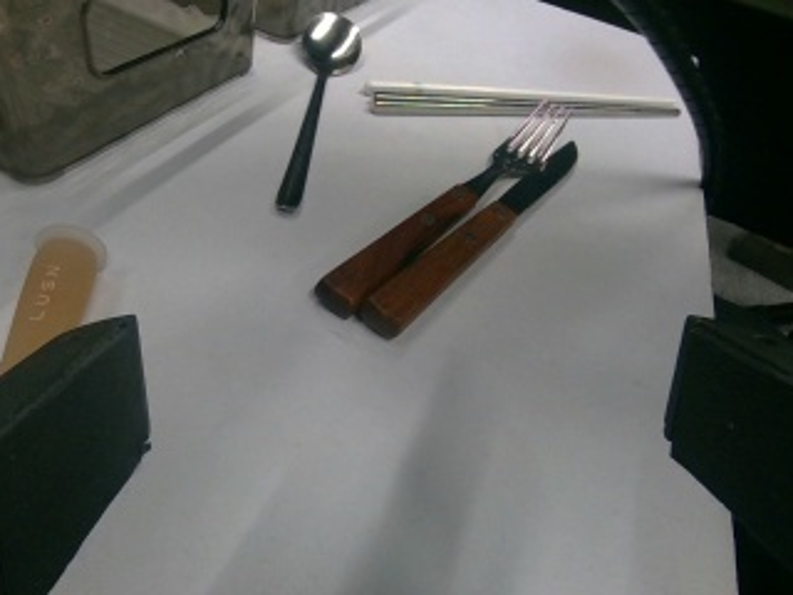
(1) If only the right half of the picture were kept, would the tan tube be cropped out?
Solution: Yes.
(2) If the frame were rotated by one half-turn, where would the tan tube sit relative to the tan handle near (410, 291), left or right?
Solution: Right.
